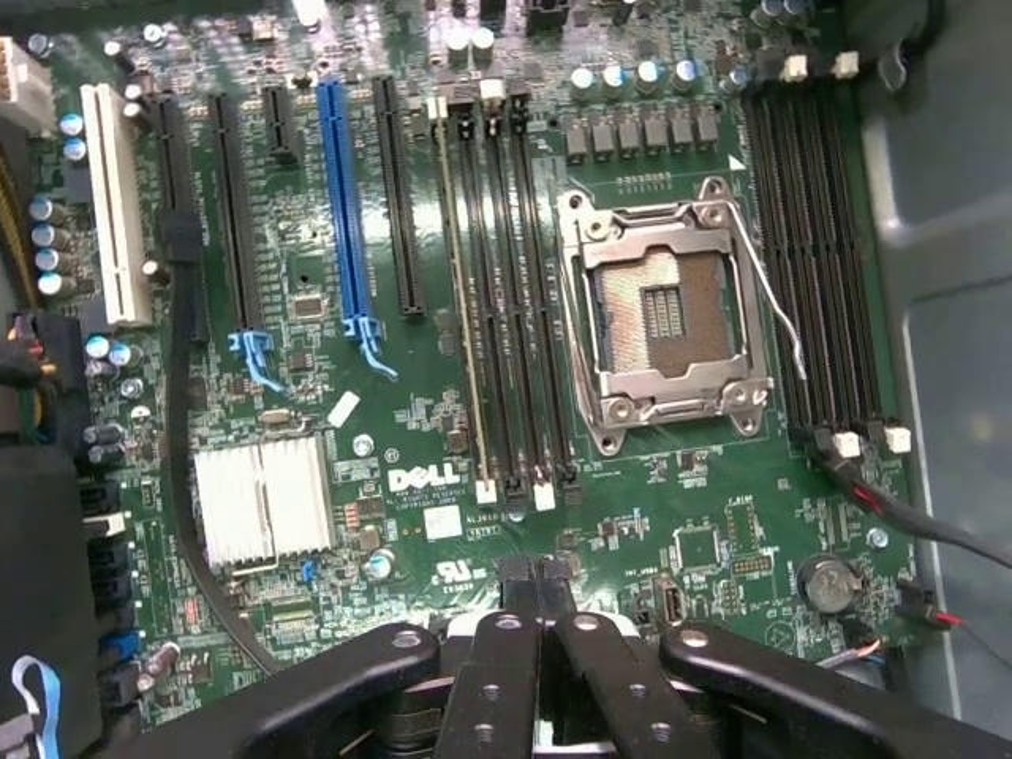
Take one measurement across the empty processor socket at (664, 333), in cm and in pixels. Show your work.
Real size ≈ 8.4 cm
Endpoints: (647, 205), (677, 421)
Size in pixels = sqrt((677 - 647)^2 + (421 - 205)^2) = 218 px
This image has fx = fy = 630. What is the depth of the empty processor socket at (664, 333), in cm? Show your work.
Depth = focal length * real size / size in pixels = 630 * 8.4 / 218 = 24.3 cm
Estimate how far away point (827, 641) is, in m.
0.24
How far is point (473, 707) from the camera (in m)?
0.08
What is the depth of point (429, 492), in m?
0.24
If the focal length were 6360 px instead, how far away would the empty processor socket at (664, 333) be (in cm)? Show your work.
Depth = focal length * real size / size in pixels = 6360 * 8.4 / 218 = 245.1 cm
